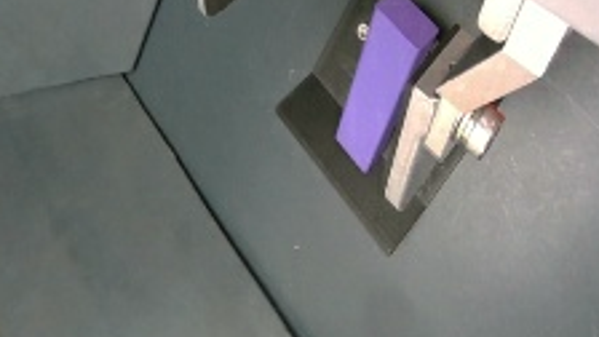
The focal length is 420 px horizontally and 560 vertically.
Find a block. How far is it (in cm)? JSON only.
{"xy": [402, 36], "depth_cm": 22.8}
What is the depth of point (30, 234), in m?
0.40
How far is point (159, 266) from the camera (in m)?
0.39
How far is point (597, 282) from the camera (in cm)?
26.0
